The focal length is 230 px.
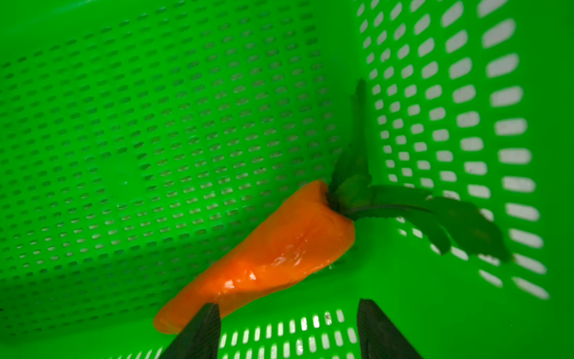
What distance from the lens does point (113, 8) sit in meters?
0.139

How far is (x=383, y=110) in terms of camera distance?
119 mm

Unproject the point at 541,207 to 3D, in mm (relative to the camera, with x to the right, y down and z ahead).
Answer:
(65, 7, 59)

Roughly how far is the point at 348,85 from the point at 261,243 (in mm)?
99

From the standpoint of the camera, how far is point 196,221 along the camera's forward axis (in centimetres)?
15.4

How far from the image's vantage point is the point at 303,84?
0.138 metres

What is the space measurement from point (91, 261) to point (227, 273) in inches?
4.33

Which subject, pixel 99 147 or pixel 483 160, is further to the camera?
pixel 99 147

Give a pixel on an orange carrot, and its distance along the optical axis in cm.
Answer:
(266, 254), 11.7 cm

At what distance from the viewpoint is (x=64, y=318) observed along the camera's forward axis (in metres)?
0.167

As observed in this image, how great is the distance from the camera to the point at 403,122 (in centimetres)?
10.5

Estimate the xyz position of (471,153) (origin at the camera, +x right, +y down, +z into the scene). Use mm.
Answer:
(60, -8, 75)

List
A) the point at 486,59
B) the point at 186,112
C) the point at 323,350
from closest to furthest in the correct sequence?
the point at 486,59
the point at 323,350
the point at 186,112

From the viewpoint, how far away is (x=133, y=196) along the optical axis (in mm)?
153

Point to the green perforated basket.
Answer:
[140,125]

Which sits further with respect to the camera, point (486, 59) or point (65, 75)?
point (65, 75)

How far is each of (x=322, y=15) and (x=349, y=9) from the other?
1.5 centimetres

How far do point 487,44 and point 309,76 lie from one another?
0.088 metres

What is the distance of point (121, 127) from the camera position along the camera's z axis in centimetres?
14.8
